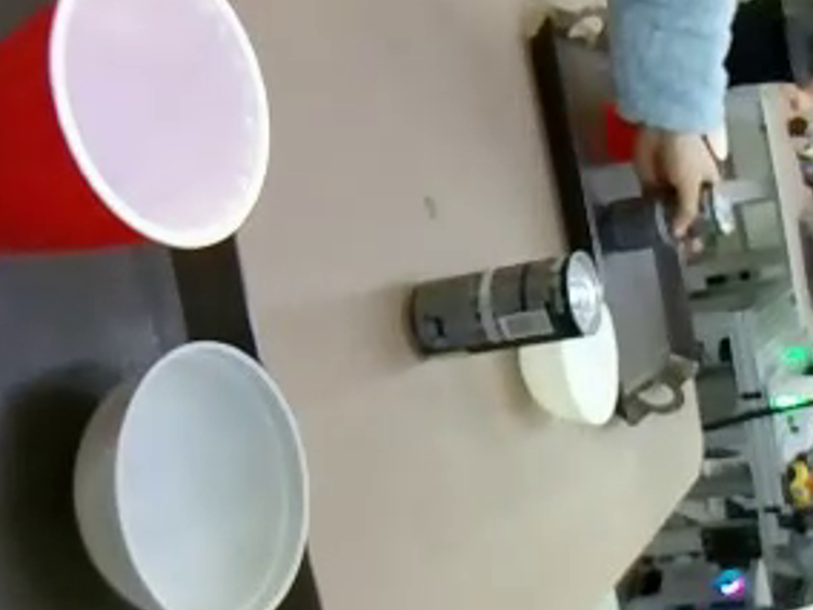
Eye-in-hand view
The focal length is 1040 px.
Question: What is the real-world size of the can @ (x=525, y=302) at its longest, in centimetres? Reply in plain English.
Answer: It comes to about 11.8 centimetres.

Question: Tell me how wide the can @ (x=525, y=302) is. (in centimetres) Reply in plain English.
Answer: Around 4.8 centimetres, I'd say.

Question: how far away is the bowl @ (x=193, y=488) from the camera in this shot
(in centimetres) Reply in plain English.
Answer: The bowl @ (x=193, y=488) sits about 42.0 centimetres away.

